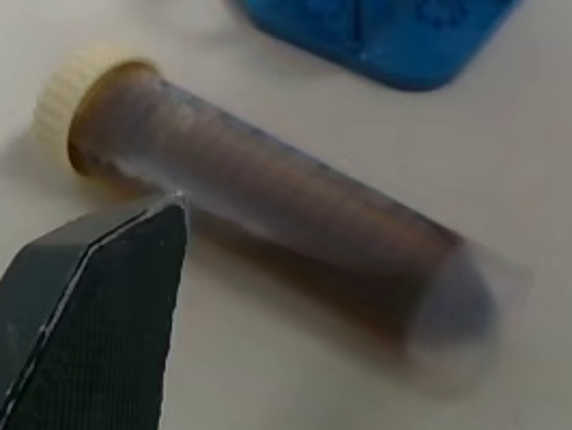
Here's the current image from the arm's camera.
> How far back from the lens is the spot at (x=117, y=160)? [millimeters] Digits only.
201
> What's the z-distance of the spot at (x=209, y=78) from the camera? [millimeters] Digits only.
245
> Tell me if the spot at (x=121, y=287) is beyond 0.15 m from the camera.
no
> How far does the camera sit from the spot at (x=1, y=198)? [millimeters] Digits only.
216
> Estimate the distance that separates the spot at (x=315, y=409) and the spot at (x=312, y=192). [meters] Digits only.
0.04
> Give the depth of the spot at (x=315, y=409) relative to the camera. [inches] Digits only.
7
